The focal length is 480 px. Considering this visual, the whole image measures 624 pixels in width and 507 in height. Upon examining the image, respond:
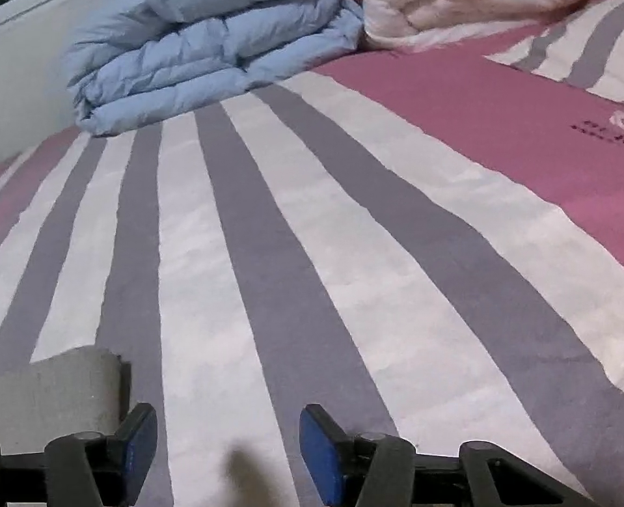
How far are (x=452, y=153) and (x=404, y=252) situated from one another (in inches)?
5.97

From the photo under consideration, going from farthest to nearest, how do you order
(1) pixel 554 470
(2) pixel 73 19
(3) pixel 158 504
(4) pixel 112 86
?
(2) pixel 73 19 > (4) pixel 112 86 > (3) pixel 158 504 > (1) pixel 554 470

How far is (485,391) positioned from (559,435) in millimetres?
40

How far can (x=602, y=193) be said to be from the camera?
30.2 cm

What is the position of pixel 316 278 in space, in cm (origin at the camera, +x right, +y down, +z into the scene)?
(0.3, 1.5, 28.9)

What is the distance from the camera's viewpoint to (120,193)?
1.661 ft

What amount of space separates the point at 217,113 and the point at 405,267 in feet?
1.668

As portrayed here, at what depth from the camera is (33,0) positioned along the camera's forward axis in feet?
4.329

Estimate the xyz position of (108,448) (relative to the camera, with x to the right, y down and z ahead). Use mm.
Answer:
(-42, 40, 88)

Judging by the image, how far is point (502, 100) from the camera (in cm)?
49.0

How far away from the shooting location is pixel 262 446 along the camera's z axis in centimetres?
19.6

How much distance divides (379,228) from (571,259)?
5.05 inches

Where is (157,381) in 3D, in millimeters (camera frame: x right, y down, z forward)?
(-83, 69, 245)

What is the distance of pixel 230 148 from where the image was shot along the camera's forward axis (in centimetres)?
52.4

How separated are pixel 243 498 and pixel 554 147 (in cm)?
36.3

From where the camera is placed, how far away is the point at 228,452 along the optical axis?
0.645ft

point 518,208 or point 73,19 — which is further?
point 73,19

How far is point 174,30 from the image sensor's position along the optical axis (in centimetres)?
76.6

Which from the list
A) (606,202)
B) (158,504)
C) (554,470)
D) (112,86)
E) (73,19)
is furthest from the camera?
(73,19)

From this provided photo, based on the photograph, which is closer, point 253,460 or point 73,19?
point 253,460

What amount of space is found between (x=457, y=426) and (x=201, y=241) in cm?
24.4

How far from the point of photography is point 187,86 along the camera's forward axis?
774mm

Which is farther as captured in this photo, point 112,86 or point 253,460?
point 112,86
